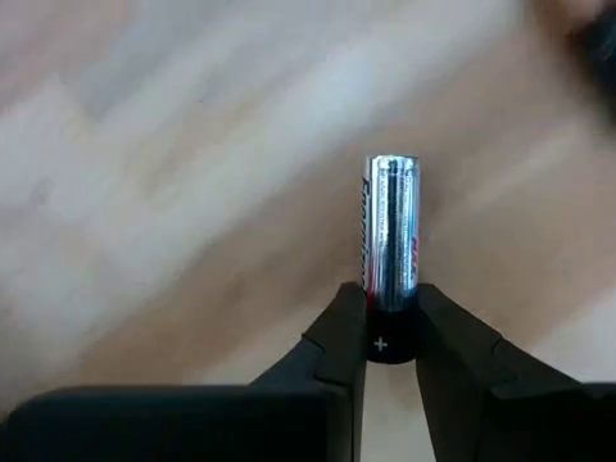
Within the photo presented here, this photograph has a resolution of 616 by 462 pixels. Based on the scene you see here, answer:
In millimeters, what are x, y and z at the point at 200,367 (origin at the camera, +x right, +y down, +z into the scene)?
(-28, 36, 111)

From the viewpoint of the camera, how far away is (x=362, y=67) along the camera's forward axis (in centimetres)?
9.3

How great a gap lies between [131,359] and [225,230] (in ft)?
0.145

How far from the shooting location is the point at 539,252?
92mm

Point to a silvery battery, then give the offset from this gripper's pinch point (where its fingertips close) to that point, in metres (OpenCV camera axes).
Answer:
(392,223), offset (-0.003, -0.022, -0.020)

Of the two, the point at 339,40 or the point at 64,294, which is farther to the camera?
the point at 64,294

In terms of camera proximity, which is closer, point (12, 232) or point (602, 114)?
point (602, 114)

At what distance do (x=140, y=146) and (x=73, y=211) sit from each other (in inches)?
0.96

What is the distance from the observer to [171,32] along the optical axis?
0.099m

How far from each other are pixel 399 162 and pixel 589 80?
4.6cm

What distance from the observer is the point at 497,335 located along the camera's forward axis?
0.072 m

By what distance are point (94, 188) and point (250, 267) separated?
0.043 m

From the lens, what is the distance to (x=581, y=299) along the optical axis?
3.63 inches

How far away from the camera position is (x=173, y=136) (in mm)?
103

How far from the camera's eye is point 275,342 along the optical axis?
106 mm

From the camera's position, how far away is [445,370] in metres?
0.071

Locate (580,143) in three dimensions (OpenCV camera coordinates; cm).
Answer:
(6.1, -2.0, 8.7)
